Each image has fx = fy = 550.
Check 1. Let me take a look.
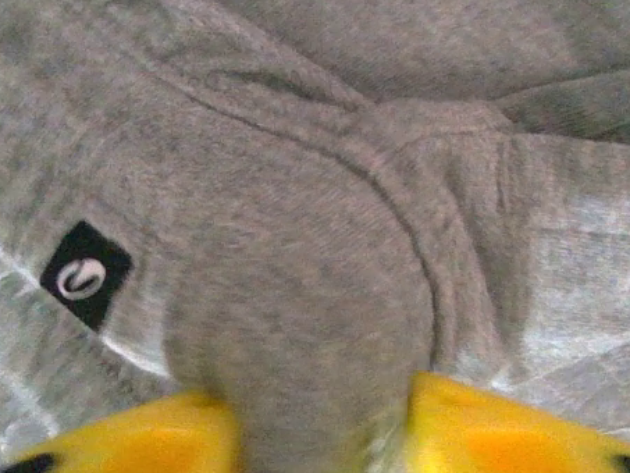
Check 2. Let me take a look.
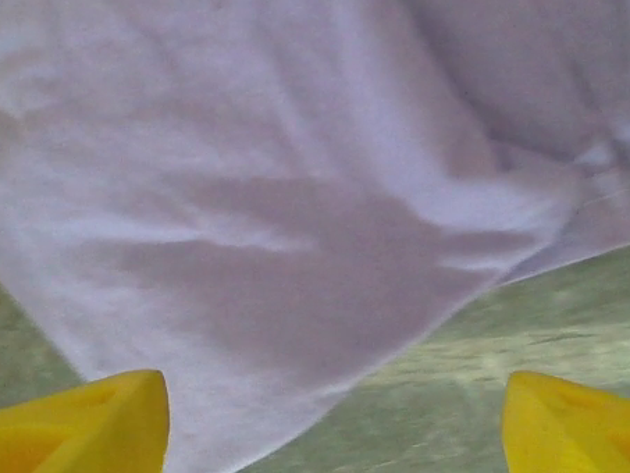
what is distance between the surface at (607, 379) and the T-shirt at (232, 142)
about 15.7 centimeters

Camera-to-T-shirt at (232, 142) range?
about 20.7 centimeters

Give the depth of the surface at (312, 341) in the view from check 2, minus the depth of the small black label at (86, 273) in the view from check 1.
10.8 centimeters

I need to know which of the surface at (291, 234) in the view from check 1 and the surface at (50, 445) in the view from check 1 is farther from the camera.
the surface at (291, 234) in the view from check 1

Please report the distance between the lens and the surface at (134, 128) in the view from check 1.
about 10.5 centimeters

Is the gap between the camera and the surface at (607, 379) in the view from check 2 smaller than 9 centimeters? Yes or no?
no

